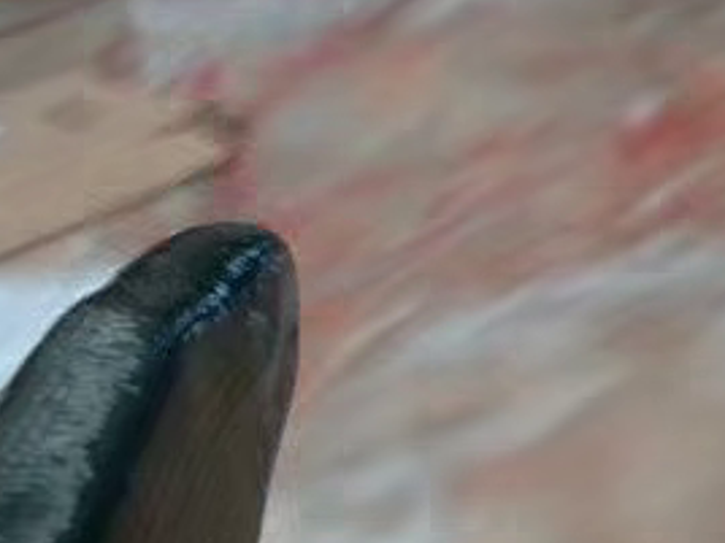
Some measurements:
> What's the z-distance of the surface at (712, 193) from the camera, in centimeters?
It's about 42.7 cm away.
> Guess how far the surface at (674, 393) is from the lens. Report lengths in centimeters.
The depth is 30.7 cm.
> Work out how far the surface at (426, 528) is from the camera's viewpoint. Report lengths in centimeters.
Maybe 26.6 cm.
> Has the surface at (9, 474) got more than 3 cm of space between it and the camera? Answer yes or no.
Yes.
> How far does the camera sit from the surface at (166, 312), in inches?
3.1 in, roughly.
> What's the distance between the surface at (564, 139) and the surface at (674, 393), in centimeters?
About 21.1 cm.
